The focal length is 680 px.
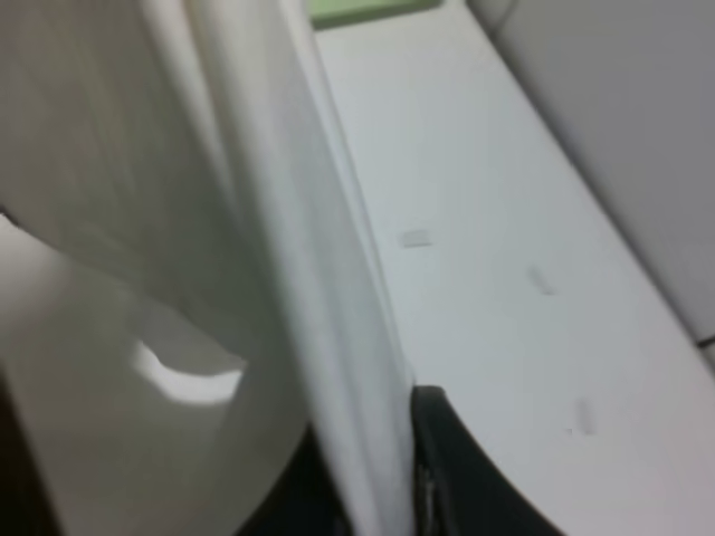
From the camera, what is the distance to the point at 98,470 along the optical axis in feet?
1.527

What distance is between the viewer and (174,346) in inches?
20.07

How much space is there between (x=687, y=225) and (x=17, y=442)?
584mm

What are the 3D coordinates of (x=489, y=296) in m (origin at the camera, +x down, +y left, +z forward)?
(0.025, -0.117, 0.612)

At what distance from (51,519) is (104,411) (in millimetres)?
75

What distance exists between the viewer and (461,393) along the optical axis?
1.847 ft

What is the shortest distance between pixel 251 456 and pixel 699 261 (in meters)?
0.445

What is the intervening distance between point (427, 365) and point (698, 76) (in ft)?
1.114

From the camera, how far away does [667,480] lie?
1.946ft

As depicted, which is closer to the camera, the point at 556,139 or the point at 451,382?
the point at 451,382

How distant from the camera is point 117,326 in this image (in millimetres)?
505

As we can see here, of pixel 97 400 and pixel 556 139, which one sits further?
pixel 556 139

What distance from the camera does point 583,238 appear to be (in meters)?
0.678

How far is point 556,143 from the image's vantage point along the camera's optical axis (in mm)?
735

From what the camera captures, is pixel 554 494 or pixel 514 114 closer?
pixel 554 494

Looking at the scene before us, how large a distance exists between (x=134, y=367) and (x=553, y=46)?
1.703ft

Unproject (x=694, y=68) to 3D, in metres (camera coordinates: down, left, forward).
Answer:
(-0.171, -0.286, 0.588)

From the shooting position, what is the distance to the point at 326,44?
67.3cm

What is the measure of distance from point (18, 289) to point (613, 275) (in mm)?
525

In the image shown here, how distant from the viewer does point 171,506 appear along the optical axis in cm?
46.7

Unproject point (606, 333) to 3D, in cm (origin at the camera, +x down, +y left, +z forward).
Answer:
(6.0, -22.9, 63.7)
